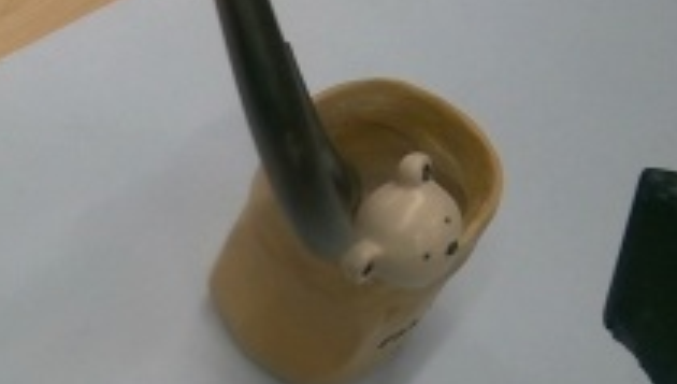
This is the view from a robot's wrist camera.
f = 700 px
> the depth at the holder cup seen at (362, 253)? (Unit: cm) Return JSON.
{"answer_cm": 17.2}
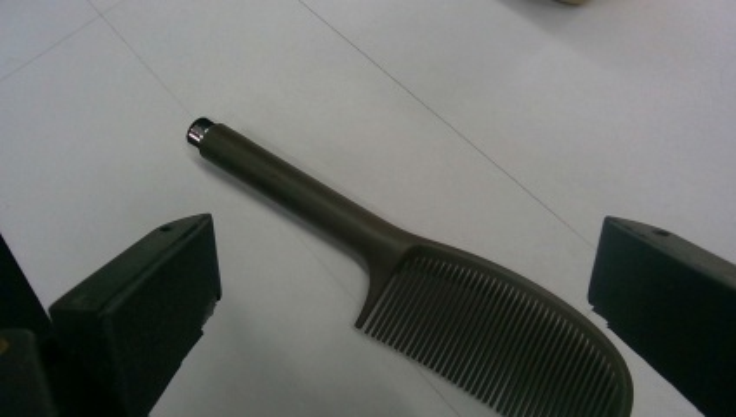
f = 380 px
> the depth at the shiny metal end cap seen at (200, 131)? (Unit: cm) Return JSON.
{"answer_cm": 17.3}
